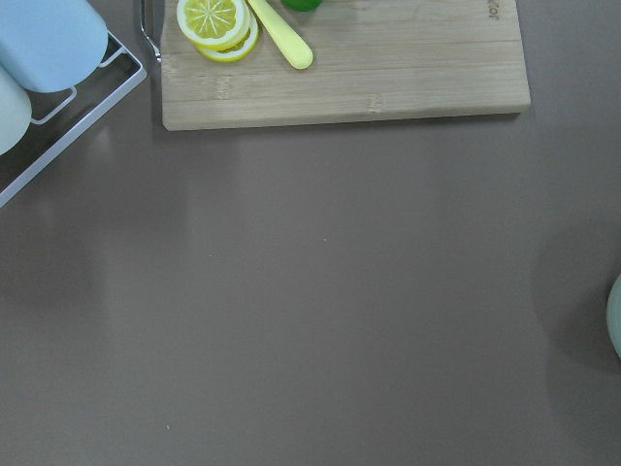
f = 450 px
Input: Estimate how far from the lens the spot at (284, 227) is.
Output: 39.4 cm
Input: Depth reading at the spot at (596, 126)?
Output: 42.4 cm
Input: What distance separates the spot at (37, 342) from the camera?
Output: 36.9 cm
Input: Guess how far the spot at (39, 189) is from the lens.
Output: 38.6 cm
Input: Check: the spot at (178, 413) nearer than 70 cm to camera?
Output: yes
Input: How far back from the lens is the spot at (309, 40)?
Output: 40.0 cm
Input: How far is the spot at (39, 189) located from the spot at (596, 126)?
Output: 50.7 cm
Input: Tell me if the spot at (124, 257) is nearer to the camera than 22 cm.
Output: no
